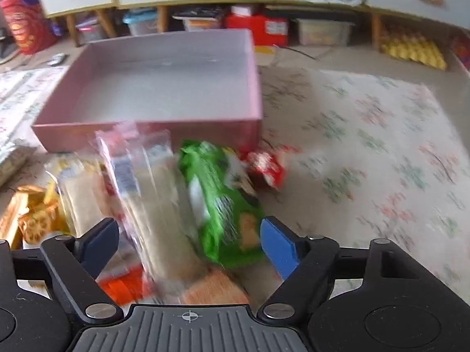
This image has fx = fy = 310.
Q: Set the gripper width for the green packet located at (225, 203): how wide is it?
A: 2.0 inches
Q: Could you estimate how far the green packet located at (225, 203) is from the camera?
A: Its depth is about 8.3 inches.
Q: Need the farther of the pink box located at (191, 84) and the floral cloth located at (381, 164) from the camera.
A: Probably the pink box.
